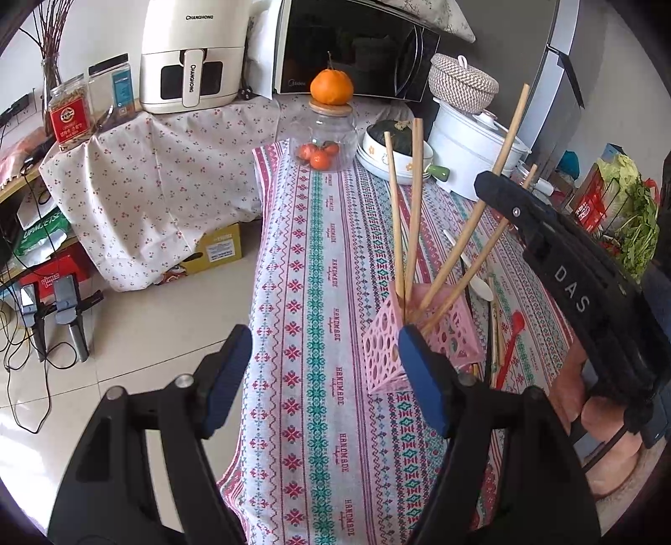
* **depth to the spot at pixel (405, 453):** 8in
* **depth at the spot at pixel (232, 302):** 24in
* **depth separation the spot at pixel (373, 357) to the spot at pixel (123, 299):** 12in
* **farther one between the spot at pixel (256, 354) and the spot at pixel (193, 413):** The spot at pixel (256, 354)
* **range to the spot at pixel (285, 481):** 6in
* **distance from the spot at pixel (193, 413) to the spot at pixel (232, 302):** 23in
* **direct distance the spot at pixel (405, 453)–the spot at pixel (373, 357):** 4in
